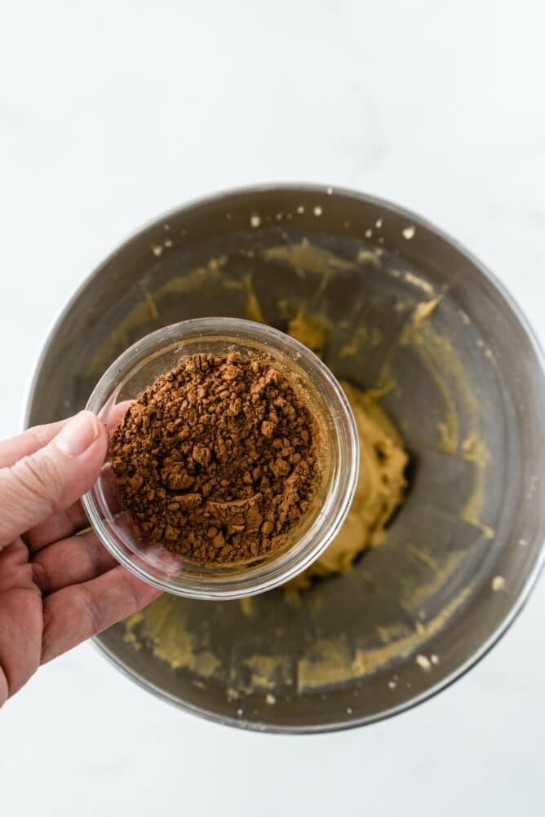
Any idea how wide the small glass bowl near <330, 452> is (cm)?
approximately 9 cm

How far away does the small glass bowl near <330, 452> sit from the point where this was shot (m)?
approximately 0.33 m

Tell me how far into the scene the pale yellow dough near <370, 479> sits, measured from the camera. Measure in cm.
approximately 39 cm

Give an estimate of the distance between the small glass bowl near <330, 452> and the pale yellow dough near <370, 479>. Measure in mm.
approximately 56 mm

